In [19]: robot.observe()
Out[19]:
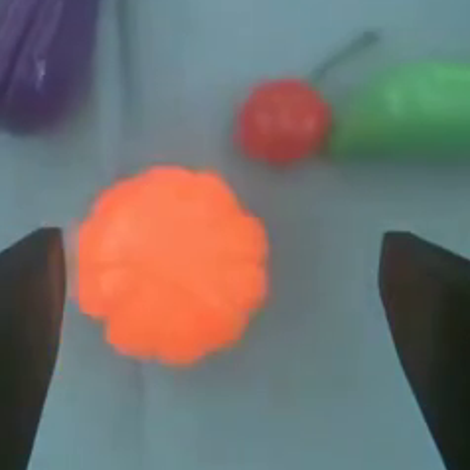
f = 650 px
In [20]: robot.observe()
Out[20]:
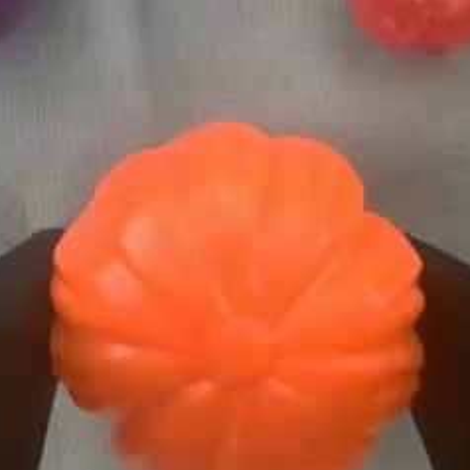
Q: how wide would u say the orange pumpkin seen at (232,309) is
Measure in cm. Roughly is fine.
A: 4
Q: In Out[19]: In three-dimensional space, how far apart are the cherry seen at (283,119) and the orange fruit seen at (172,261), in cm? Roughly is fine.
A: 5
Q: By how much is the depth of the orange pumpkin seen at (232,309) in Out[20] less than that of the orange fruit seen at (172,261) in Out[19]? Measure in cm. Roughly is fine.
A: 8
